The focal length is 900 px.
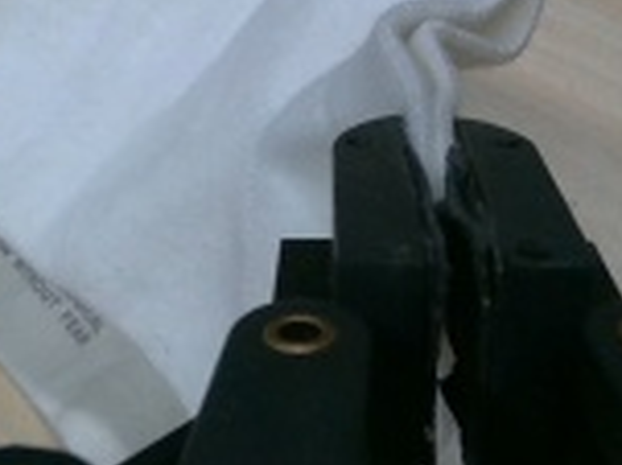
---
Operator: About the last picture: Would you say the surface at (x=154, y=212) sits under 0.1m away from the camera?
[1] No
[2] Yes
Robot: 1
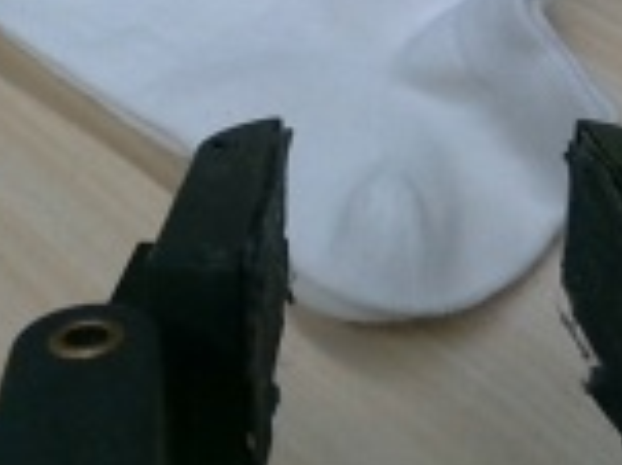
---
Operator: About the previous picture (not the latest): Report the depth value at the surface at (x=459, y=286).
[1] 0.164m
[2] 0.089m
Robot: 2
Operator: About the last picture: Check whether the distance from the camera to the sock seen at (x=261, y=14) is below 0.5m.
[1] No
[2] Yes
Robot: 2
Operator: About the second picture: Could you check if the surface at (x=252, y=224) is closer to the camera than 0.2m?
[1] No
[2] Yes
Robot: 2
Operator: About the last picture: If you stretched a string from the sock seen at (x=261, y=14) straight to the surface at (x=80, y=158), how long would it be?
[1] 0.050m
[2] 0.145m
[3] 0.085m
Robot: 1
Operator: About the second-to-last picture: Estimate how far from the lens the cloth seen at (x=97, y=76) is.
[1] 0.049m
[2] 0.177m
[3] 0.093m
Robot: 2
